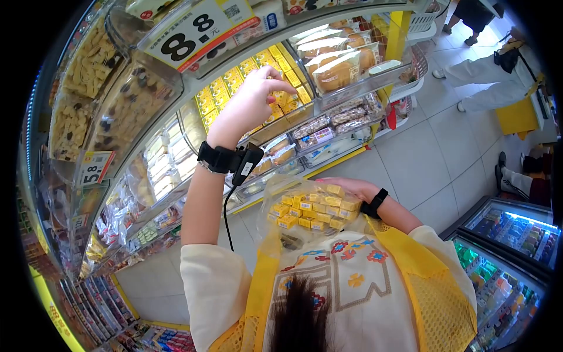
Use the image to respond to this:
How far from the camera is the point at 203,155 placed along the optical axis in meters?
0.23

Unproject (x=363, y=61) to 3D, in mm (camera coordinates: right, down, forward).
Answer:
(158, -270, 307)

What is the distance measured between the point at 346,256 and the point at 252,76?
1.066 ft

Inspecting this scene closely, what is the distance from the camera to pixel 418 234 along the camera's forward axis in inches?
11.65

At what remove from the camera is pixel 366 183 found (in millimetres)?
397

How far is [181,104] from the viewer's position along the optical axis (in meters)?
0.18

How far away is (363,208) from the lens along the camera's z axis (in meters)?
0.44

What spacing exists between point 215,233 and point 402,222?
37.9 centimetres

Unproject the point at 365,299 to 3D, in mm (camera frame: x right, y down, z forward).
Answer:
(91, 142, 175)

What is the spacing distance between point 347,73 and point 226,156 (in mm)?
238

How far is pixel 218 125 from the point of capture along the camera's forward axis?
0.738 ft

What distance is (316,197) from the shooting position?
37.0cm

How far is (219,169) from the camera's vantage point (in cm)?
24.2

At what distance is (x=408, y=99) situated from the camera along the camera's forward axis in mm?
759

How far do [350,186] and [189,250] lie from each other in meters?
0.35

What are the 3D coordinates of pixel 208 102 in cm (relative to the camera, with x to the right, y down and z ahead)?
(-19.1, -18.7, 35.3)

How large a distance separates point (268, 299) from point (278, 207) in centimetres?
19.4

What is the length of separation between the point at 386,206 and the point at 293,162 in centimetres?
46.1
